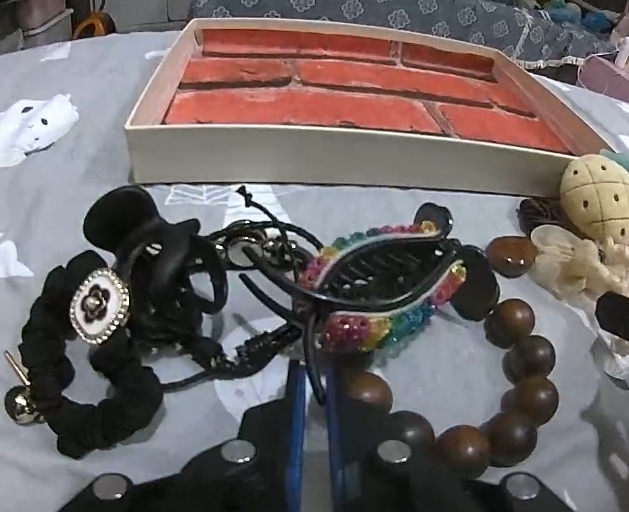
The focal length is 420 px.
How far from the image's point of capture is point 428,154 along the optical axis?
21.2 centimetres

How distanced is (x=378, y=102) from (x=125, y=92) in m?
0.20

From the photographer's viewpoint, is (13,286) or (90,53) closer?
(13,286)

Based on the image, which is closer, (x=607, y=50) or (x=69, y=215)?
(x=69, y=215)

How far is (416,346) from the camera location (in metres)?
0.15

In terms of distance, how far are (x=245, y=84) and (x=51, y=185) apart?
6.76 inches

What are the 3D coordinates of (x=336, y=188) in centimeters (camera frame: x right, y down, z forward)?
(1.2, -3.6, 22.1)

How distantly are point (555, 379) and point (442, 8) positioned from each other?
5.049 feet

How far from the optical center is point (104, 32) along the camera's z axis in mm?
2332

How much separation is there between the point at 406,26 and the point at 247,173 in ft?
4.67

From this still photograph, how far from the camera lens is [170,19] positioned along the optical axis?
2.80m

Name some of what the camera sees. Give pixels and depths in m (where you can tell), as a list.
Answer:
- white tray (312, 153): 0.207 m
- wooden bead bracelet (515, 393)
- flower charm (100, 306): 0.111 m

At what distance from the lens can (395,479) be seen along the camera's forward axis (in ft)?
0.22

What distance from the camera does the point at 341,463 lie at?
0.07 meters

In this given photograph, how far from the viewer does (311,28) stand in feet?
1.21

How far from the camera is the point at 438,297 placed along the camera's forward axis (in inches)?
5.42

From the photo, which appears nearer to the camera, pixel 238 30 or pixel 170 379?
pixel 170 379

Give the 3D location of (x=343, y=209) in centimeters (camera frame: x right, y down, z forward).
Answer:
(1.4, -2.3, 20.9)
